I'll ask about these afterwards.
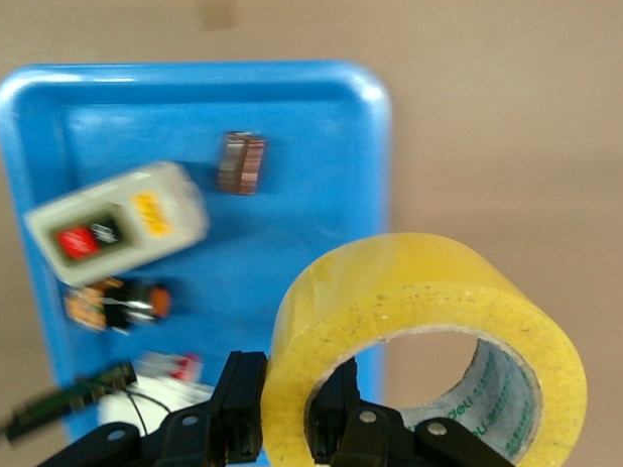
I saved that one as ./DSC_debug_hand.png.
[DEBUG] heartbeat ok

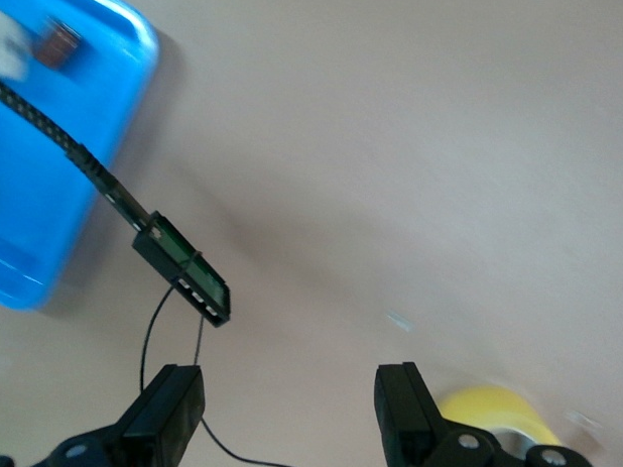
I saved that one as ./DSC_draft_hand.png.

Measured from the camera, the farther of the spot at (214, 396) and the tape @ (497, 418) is the spot at (214, 396).
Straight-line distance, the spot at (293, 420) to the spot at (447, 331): 193 millimetres.
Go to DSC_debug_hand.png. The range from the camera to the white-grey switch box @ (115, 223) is 257 millimetres.
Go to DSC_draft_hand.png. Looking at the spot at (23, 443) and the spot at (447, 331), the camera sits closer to the spot at (447, 331).
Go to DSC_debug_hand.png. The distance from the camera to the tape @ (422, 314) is 108 millimetres.
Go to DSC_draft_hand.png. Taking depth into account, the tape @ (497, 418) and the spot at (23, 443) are 542 millimetres apart.
